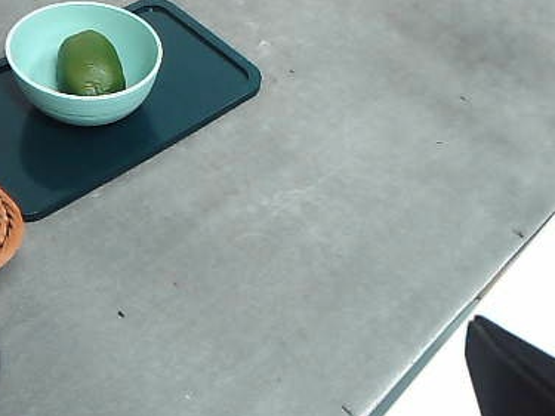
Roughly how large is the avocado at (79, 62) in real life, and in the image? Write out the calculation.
Physical size ~ 5.1 cm
Opposite edges: (56, 62), (120, 62)
Size in pixels = 120 - 56 = 64 px
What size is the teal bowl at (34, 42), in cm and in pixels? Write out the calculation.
Physical size ~ 11.8 cm
Opposite edges: (9, 63), (160, 63)
Size in pixels = 160 - 9 = 151 px
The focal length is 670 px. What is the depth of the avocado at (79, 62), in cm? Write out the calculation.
Depth = focal length * physical size / size in pixels = 670 * 5.1 / 64 = 53.4 cm
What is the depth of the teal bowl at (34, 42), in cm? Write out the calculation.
Depth = focal length * physical size / size in pixels = 670 * 11.8 / 151 = 52.4 cm
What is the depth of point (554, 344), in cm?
48.0
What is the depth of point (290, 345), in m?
0.45
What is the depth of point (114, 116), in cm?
54.0
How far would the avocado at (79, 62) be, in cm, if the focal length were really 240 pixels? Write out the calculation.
Depth = focal length * physical size / size in pixels = 240 * 5.1 / 64 = 19.1 cm
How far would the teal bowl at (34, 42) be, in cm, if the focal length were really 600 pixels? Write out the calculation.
Depth = focal length * physical size / size in pixels = 600 * 11.8 / 151 = 46.9 cm
